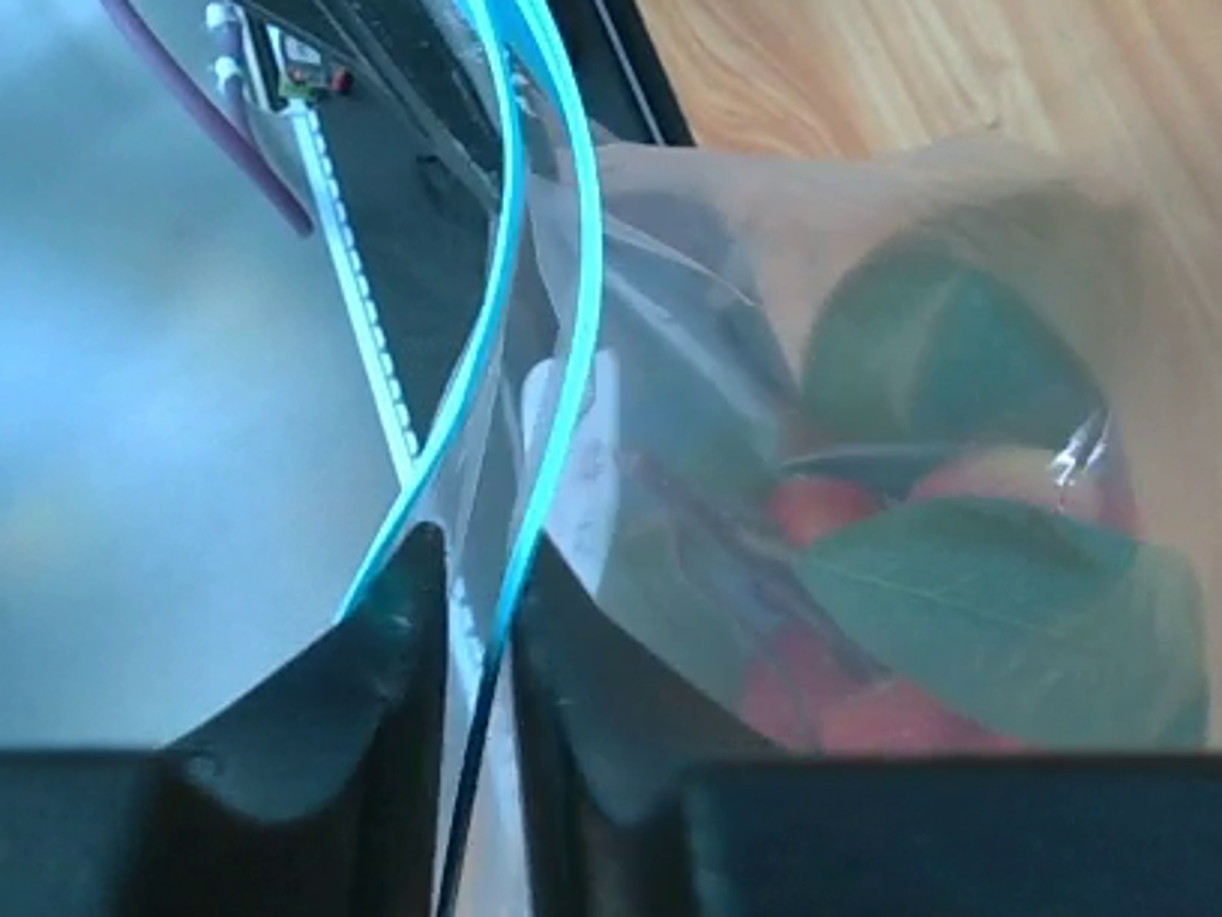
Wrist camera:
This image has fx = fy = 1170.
1. How long is the green leaf at (1043, 624) please? [centimetres]
Roughly 11.1 centimeters.
2. Looking at the green leaf at (1043, 624), how wide is it? [centimetres]
Roughly 6.4 centimeters.
